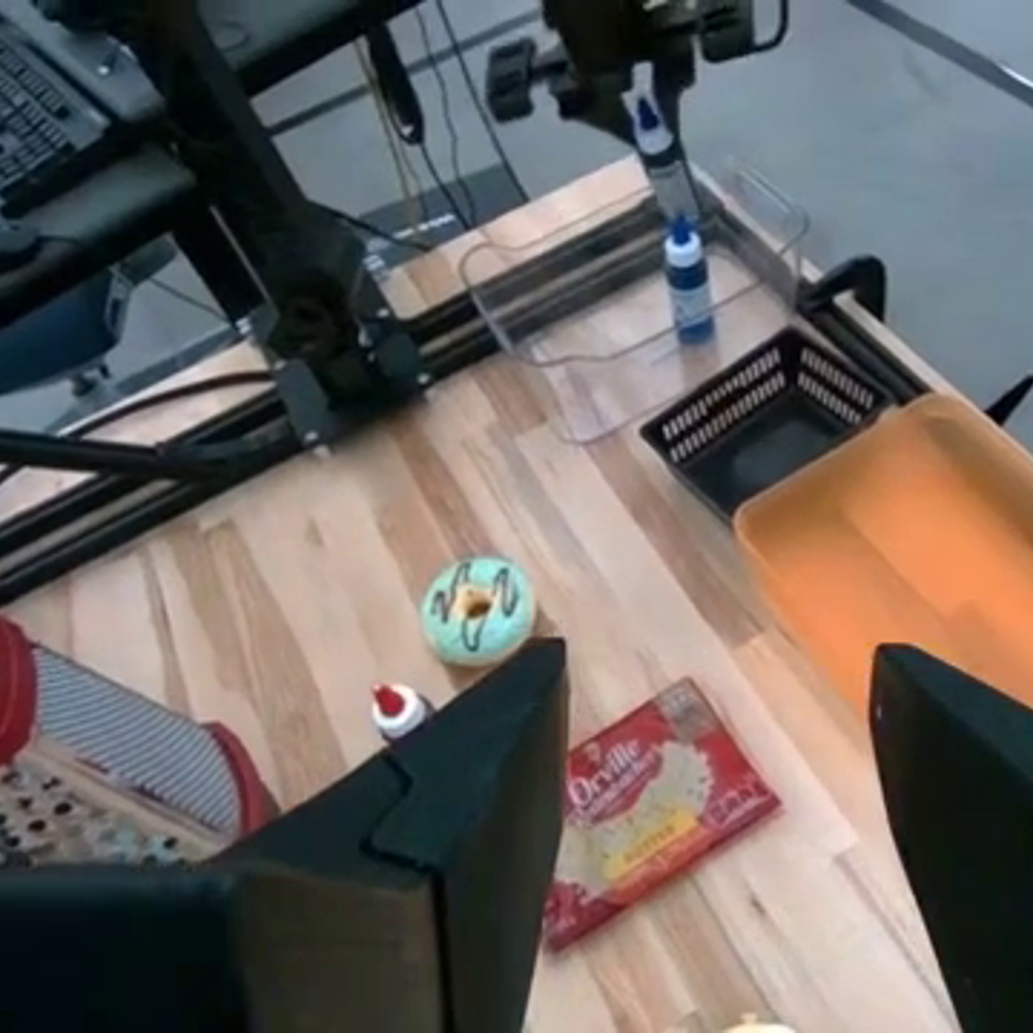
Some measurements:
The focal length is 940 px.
As the camera sees it, on which side, right or left, is the bottle located at <687, 271> free to be touched without a sideways swipe also catching the blue-iced donut?
A. left
B. right

B.

If a hook dragged the bottle located at <687, 271> horizontally until it reached the nearer side edge of the picture, would it move left or right?
A. left
B. right

B.

